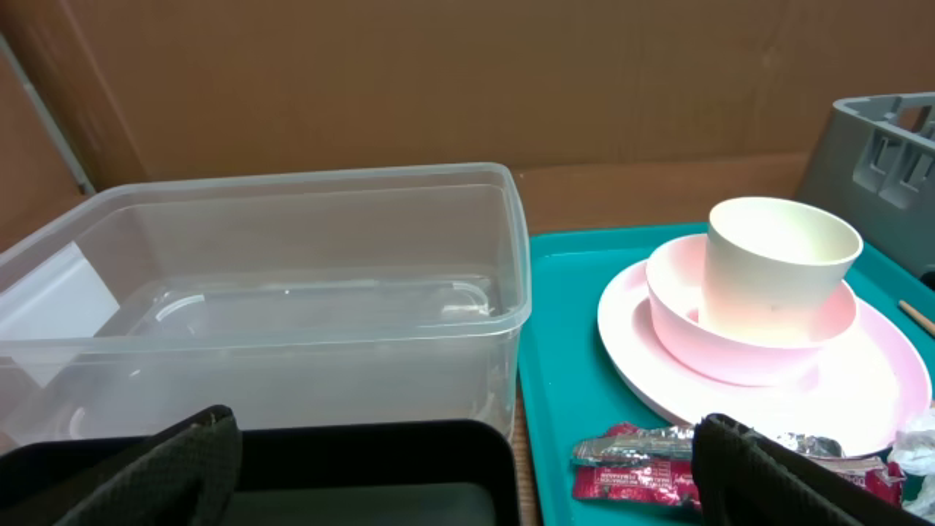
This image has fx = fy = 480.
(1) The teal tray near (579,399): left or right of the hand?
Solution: Right
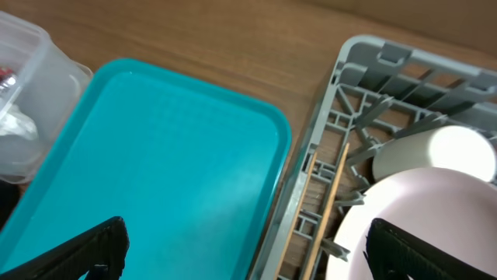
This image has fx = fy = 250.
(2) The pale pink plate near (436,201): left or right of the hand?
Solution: Right
